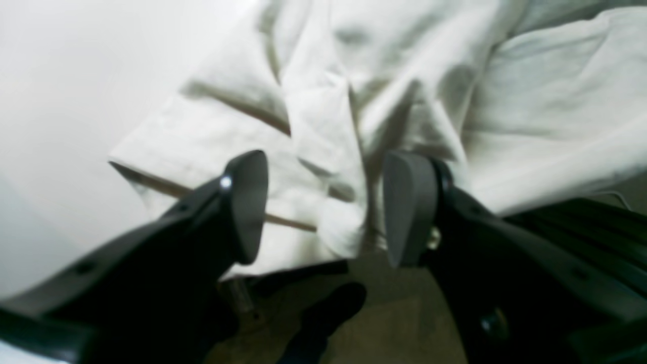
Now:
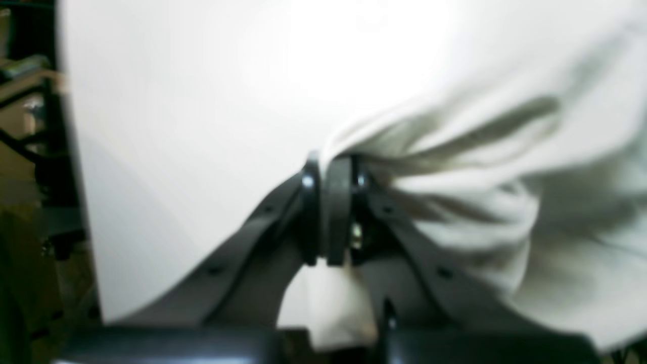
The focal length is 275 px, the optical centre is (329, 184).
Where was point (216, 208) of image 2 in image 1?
[44, 161]
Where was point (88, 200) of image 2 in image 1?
out of view
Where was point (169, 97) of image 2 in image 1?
out of view
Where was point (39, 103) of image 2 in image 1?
out of view
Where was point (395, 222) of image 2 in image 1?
on the gripper
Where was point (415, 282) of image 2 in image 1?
on the gripper
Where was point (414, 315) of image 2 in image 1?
on the gripper
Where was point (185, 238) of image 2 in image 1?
[23, 205]
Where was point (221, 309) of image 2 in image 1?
on the gripper
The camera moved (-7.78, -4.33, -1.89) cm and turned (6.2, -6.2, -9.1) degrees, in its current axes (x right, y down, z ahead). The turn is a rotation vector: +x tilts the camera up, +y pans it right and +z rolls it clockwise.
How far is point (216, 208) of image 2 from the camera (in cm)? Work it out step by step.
In image 1: (44, 161)
Lens distortion: small
With the camera's turn undone = (44, 161) rotated by (-6.2, 6.2, 9.1) degrees = (106, 154)
Parallax in x = 106 - 216 = -110 px
Pixels from centre = 106 - 329 = -223 px
Depth = (focal length * move right - pixels from centre * move ahead) / parallax = (275 * (-7.78) - (-223) * (-1.89)) / (-110) = (-2139.5 - 421.47) / (-110) = -2560.97 / (-110) = 23.3 cm
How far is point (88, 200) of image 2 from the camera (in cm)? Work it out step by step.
In image 1: out of view, so can't triangulate
Estimated depth ≈ 27.5 cm
